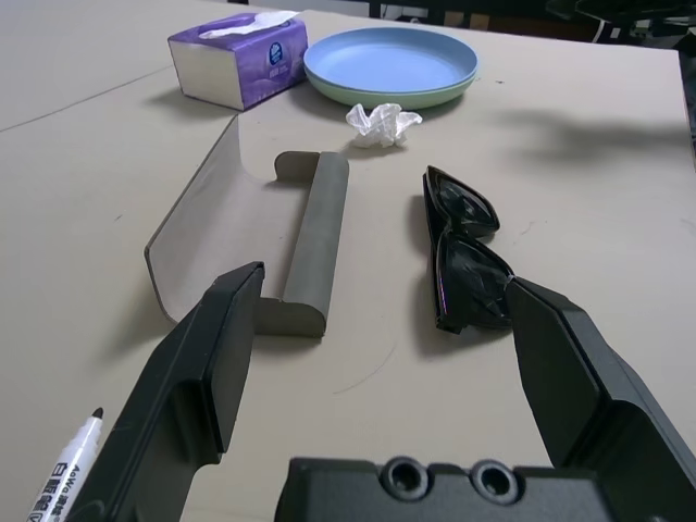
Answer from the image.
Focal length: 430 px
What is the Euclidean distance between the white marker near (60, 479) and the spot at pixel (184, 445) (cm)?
Around 12.5 cm
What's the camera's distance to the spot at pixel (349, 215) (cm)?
Around 30.9 cm
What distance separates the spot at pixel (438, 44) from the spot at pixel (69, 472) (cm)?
Around 53.8 cm
